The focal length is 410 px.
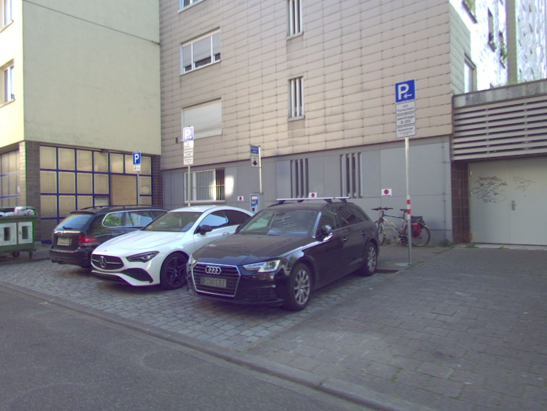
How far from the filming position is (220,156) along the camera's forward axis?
15.9m

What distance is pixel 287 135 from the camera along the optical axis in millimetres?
14083

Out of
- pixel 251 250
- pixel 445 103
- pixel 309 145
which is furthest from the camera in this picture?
pixel 309 145

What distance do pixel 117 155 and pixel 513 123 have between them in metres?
13.8

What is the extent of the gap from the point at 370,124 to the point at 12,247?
1062 cm

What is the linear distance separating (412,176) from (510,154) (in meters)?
2.31

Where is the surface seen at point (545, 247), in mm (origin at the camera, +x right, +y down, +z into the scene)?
(6668, 1005, 10790)

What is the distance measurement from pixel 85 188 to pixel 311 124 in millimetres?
9091

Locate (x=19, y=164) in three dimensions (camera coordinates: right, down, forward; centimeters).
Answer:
(-965, -150, 1457)

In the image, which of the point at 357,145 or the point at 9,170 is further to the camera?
the point at 9,170

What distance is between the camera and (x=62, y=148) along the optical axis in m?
14.7

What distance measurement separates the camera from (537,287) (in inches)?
255

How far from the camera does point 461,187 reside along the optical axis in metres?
12.0

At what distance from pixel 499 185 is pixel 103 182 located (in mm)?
13755

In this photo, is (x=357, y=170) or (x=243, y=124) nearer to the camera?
(x=357, y=170)

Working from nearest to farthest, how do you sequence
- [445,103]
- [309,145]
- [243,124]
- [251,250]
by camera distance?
[251,250] < [445,103] < [309,145] < [243,124]

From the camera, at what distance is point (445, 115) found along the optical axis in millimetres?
11190

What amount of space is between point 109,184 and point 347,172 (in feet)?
31.7

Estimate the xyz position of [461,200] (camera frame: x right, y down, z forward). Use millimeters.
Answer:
(5193, -136, 11888)

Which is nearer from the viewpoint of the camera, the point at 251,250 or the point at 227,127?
the point at 251,250

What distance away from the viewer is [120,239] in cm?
757

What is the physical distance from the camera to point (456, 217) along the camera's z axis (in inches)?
454

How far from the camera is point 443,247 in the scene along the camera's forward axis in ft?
37.3
